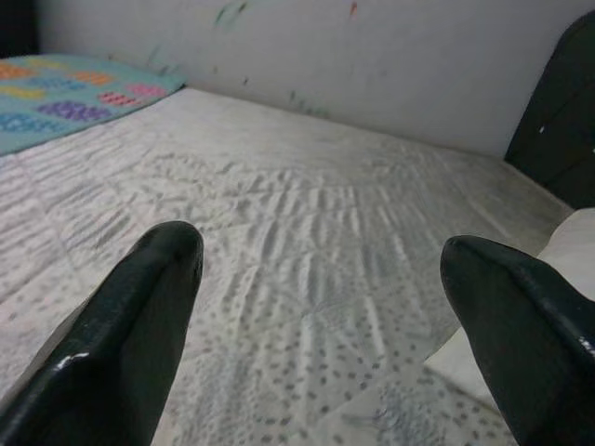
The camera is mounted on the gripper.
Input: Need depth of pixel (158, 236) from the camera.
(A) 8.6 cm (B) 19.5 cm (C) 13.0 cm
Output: A
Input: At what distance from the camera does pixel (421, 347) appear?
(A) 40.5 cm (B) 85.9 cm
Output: A
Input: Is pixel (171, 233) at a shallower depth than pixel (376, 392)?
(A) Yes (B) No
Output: A
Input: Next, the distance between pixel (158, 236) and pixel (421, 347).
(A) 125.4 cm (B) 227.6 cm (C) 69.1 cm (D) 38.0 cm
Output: D
